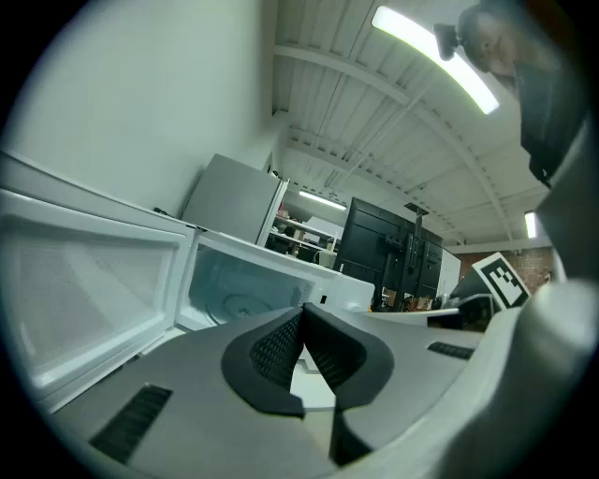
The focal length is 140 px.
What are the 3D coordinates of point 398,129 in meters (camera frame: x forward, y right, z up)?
(1.229, 1.154, 1.299)

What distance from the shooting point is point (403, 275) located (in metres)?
1.036

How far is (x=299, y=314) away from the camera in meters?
0.094

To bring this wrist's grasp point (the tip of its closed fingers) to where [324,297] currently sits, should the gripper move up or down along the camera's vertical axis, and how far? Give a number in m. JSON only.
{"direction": "down", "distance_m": 0.083}

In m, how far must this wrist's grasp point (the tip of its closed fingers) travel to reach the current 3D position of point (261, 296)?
0.447

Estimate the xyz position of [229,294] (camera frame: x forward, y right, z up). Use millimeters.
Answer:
(458, -257, -201)

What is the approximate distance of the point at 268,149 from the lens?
1382 mm

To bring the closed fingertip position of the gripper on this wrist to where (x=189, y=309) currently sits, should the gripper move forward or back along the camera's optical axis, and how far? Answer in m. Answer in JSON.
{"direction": "forward", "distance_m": 0.157}

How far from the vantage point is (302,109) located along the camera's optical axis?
1396 millimetres

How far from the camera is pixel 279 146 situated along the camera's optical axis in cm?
166.2

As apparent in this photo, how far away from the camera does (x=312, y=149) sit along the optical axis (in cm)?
202.0

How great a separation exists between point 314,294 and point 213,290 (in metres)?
0.349

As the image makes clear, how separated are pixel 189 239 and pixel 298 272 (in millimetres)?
236

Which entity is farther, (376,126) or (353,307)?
(376,126)

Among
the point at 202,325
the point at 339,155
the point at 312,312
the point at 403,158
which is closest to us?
the point at 312,312

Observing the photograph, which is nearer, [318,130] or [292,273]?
[292,273]

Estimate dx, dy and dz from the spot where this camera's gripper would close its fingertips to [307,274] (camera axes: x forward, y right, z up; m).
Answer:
(0.201, 0.006, -0.028)

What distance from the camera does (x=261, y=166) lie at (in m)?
1.351

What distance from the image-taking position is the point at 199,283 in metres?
0.354

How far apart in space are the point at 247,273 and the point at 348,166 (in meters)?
2.300

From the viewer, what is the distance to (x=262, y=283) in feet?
1.655

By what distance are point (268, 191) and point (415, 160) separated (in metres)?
2.125

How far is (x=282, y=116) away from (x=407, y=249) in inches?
81.36

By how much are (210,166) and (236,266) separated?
0.682m

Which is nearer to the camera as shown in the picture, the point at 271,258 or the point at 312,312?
the point at 312,312

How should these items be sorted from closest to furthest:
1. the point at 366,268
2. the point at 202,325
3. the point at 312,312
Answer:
the point at 312,312, the point at 202,325, the point at 366,268

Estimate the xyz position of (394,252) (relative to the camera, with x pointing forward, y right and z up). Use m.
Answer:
(1.109, 0.821, -0.120)
